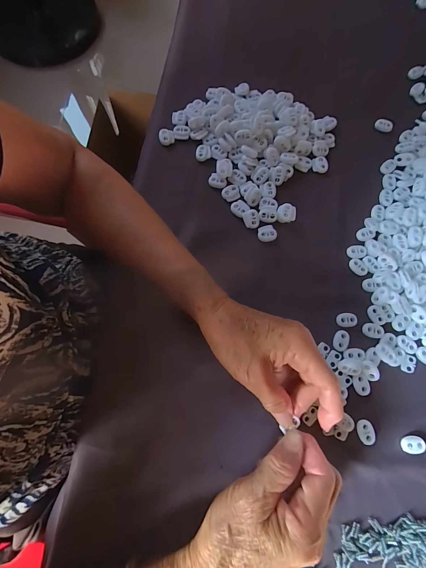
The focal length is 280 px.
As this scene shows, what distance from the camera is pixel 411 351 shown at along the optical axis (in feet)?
0.974

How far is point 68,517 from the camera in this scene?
0.802ft

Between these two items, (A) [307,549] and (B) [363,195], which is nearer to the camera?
(A) [307,549]

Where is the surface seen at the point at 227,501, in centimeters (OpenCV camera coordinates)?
(1.1, 16.1, 20.5)

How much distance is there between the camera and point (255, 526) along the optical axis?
18.9cm

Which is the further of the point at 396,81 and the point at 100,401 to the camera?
the point at 396,81

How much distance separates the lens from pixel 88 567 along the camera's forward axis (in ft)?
0.764

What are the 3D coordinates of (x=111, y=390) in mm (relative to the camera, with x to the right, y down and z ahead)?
(-107, 113, 292)

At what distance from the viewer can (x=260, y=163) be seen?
347mm

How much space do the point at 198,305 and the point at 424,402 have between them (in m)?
0.258

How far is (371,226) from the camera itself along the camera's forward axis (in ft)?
1.079

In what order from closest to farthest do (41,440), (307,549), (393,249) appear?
1. (307,549)
2. (41,440)
3. (393,249)

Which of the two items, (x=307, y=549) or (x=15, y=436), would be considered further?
(x=15, y=436)

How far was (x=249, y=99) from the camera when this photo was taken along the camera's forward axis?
368 mm

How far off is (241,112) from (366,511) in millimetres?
458

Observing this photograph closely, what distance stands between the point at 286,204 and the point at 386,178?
14.1cm

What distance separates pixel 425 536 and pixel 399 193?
35.8 centimetres

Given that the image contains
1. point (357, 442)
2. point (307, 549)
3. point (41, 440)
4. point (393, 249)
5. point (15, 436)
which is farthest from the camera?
point (393, 249)

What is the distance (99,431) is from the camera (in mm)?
271

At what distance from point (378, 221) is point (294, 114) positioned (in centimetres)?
17.1

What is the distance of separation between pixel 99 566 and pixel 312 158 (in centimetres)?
47.1

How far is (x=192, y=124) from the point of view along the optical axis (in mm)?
351

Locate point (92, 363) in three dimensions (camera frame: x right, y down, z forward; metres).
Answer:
(-0.131, 0.086, 0.300)
